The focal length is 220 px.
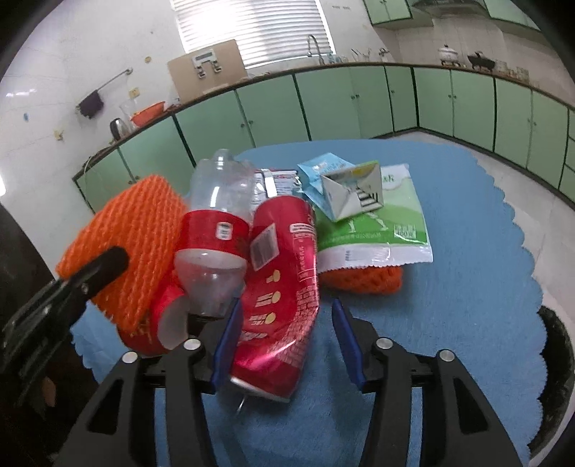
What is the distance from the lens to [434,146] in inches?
13.01

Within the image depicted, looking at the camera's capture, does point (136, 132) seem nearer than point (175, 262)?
No

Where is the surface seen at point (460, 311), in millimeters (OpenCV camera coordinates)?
(127, 49, 121)

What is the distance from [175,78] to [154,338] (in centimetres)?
176.9

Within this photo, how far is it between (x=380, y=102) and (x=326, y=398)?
7.090ft

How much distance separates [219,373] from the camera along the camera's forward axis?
6.7 cm

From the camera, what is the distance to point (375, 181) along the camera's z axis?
0.153 meters

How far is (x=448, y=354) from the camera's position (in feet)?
0.213

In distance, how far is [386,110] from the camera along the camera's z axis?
163.0 cm

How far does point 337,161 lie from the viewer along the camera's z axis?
0.756 ft

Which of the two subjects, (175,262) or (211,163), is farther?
(211,163)

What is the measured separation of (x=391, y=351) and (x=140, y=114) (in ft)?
5.228

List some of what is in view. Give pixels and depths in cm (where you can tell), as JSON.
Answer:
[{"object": "green-white bag", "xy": [388, 230], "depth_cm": 14.4}, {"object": "folded milk carton", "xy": [354, 194], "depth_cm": 15.9}, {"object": "black bin", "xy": [553, 359]}, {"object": "blue tablecloth", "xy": [467, 287], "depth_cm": 13.0}, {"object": "net", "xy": [133, 234]}, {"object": "crushed red canister", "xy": [284, 273], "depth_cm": 13.7}]

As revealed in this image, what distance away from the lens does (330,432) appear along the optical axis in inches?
3.69

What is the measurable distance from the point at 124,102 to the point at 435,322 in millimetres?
2206

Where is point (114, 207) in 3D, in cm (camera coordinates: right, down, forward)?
(-11.5, -2.5, 11.3)

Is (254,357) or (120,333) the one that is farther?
(120,333)

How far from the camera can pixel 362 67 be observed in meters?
1.311
